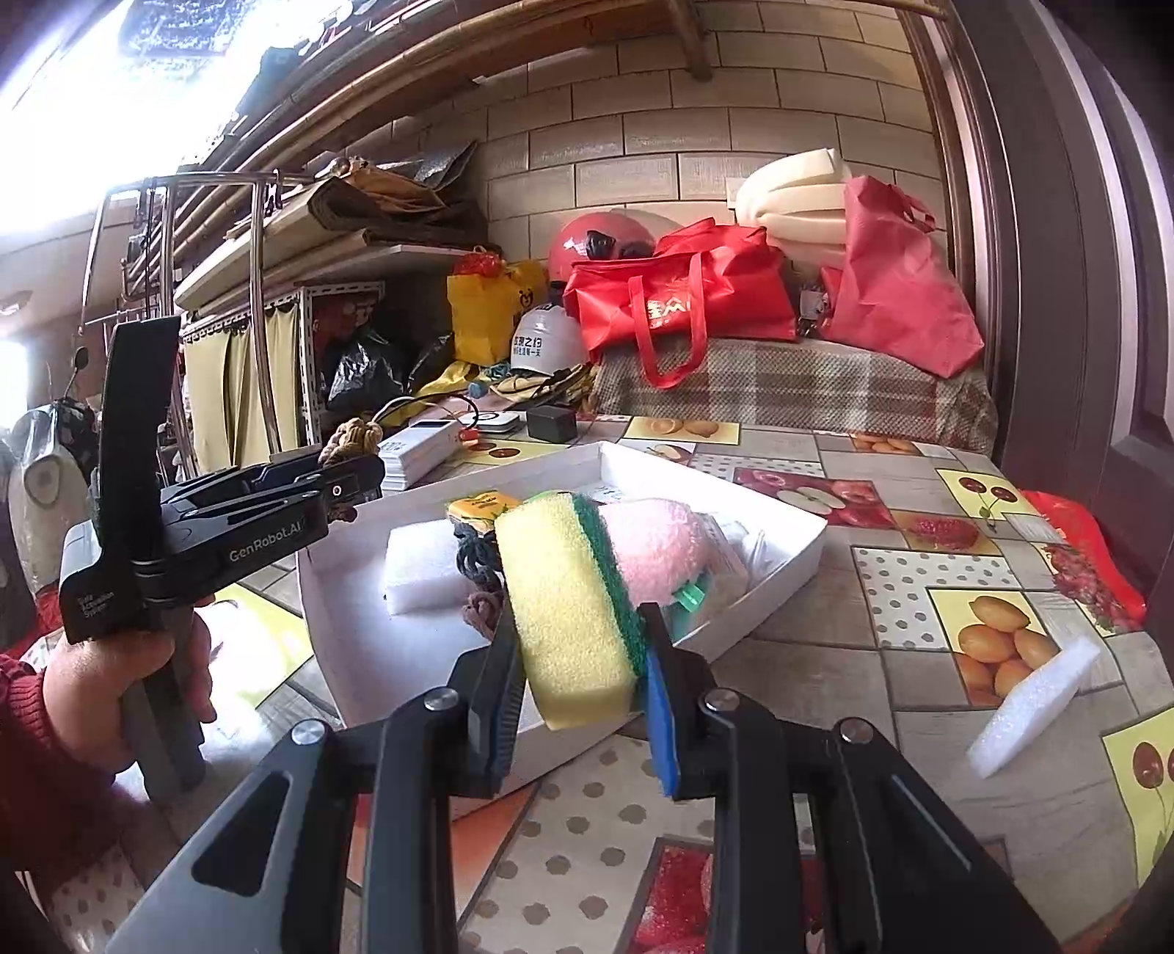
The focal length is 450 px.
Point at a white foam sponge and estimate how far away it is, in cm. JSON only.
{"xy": [422, 577], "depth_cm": 26.9}
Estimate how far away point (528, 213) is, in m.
1.065
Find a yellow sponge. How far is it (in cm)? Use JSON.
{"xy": [580, 634], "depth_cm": 10.0}
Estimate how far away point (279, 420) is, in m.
1.039
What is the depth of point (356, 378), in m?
0.996
